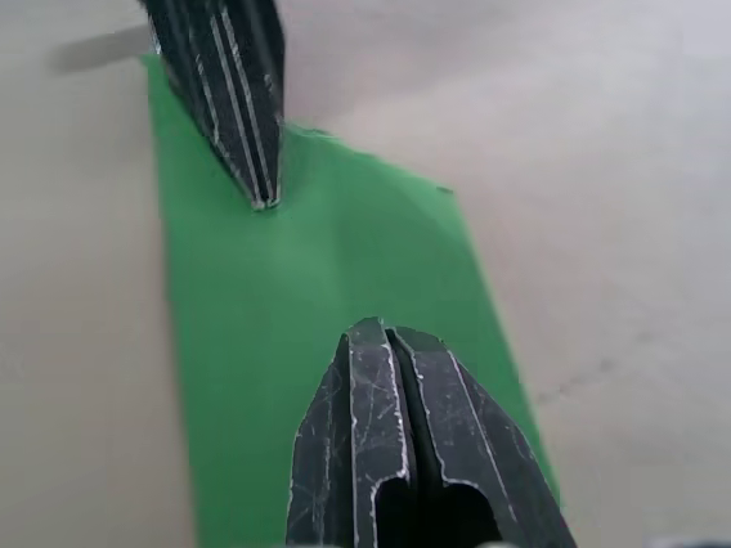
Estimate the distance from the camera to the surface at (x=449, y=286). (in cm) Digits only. 12.0
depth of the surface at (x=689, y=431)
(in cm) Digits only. 10.5
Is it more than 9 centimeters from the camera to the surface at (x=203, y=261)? Yes.
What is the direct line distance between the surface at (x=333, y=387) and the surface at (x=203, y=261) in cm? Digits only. 6.4
